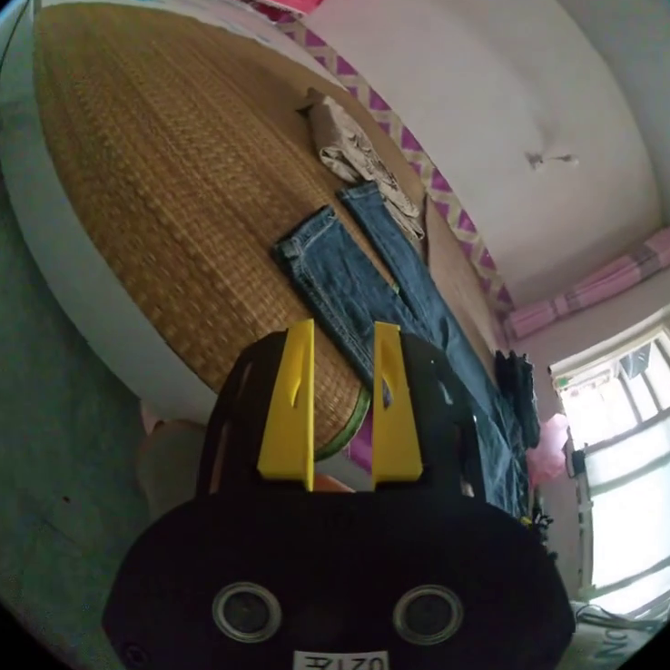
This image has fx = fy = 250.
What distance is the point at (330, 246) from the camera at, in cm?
33.1 cm
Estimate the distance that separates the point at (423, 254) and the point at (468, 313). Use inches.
14.4 in
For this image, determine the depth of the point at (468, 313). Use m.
0.963 m
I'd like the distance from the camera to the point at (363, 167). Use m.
0.488 m
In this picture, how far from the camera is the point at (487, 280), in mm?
2054 mm
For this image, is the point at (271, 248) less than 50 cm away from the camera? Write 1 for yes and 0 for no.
1
